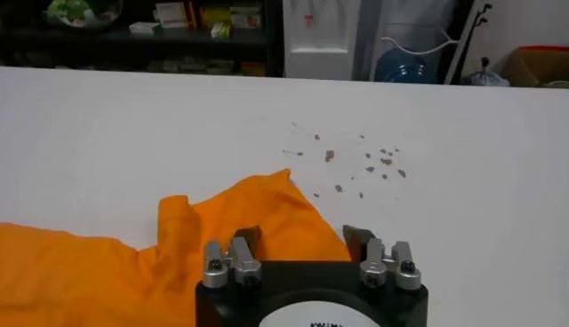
Distance from camera to the spot at (391, 141): does it exceed 560 millimetres? Yes or no?

no

In this picture, how far from the camera is the spot at (220, 32)?

1324 millimetres

The spot at (482, 259) further away than the spot at (19, 29)? Yes or no?

no

How distant is the spot at (360, 190) from the spot at (220, 32)?

1283 millimetres

Please determine how far apart the spot at (159, 298) and the spot at (391, 141) are.

255 millimetres

